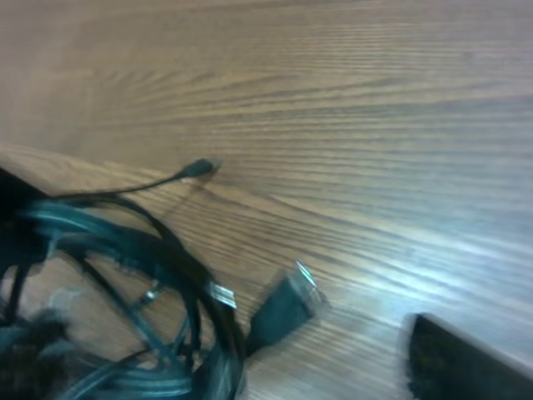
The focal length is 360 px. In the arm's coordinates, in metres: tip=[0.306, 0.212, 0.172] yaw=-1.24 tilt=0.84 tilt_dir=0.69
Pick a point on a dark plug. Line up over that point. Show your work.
Dark plug: at (293, 303)
Spot straight below the gripper: (278, 329)
Gap right in the picture ≈ 0.006 m
Gap up in the picture ≈ 0.008 m
Picture right, in the arm's axes = (cos(yaw), sin(yaw)) = (cos(-1.24), sin(-1.24)) = (0.325, -0.946)
Picture up, in the arm's axes = (-sin(yaw), cos(yaw)) = (0.946, 0.325)
Move = gap right × picture right + gap up × picture up = 0.006 × (0.325, -0.946) + 0.008 × (0.946, 0.325) = (0.010, -0.003) m
Target = tip + move = (0.306, 0.212) + (0.010, -0.003) = (0.316, 0.209) m
Length of the move = √(0.010² + (-0.003)²) = 0.010 m
Lined up to begin with (within 0.02 m)? 0.010 < 0.02, so yes
